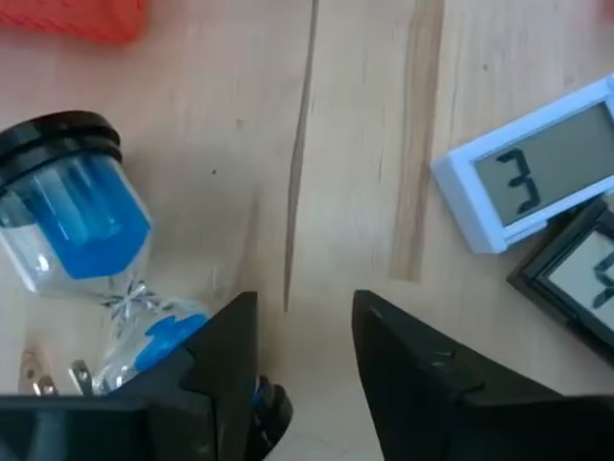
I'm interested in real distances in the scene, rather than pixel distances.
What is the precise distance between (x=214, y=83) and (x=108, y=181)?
0.178 ft

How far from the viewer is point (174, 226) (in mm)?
137

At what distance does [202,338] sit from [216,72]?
99 millimetres

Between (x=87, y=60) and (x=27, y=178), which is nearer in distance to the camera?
(x=27, y=178)

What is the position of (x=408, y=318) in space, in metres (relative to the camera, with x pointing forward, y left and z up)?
(0.089, -0.021, -0.019)

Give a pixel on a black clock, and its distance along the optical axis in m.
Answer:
(613, 288), 0.131 m

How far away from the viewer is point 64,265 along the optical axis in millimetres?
99

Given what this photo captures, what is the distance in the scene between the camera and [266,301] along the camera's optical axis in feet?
0.46

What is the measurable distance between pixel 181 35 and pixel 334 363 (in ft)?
0.40

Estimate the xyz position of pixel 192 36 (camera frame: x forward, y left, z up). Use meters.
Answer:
(0.139, 0.039, 0.067)

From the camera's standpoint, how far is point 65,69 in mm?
135

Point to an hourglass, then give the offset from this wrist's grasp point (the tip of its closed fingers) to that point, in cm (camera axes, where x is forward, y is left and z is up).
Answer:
(68, 219), offset (-1.2, 6.0, 2.3)

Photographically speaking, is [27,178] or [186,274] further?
[186,274]

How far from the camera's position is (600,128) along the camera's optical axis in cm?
13.7

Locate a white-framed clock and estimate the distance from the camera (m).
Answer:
(550, 161), 0.136 m

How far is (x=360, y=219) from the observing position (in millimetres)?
143

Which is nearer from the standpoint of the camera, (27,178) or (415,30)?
(27,178)

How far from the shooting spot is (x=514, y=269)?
14.3 centimetres

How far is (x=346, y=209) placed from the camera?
142 millimetres

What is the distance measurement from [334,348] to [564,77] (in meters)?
0.12
